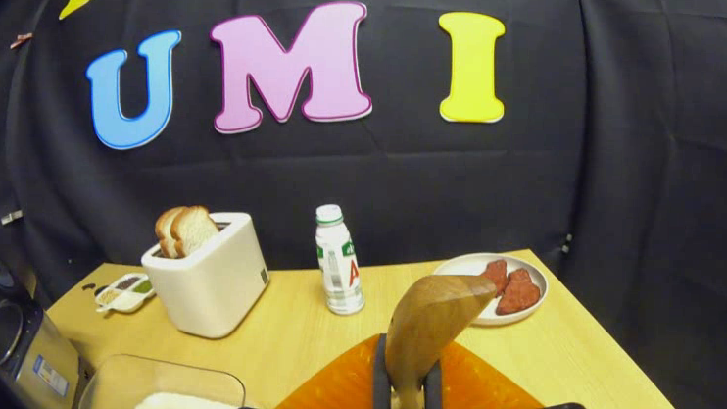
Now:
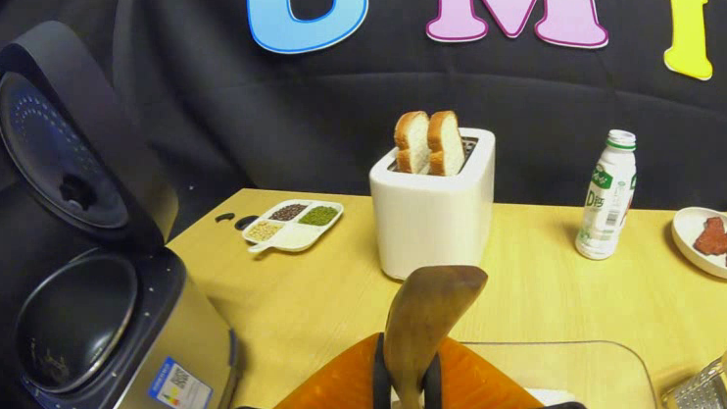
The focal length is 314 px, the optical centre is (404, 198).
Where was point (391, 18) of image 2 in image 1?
[191, 112]
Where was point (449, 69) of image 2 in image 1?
[235, 156]
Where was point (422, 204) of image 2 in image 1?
[170, 280]
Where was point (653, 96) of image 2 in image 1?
[428, 152]
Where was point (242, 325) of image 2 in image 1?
[91, 356]
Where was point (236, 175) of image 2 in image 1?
[96, 251]
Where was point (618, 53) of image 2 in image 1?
[384, 117]
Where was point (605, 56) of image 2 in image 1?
[371, 123]
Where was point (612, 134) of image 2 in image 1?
[319, 211]
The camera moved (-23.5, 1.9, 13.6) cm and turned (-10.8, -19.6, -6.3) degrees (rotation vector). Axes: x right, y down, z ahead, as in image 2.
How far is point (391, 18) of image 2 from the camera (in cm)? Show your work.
Match in image 1: (191, 112)
Lens distortion: too large to triangulate
Depth by eye ≈ 53.9 cm
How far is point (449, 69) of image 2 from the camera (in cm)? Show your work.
Match in image 1: (235, 156)
Lens distortion: too large to triangulate
Depth by eye ≈ 58.0 cm
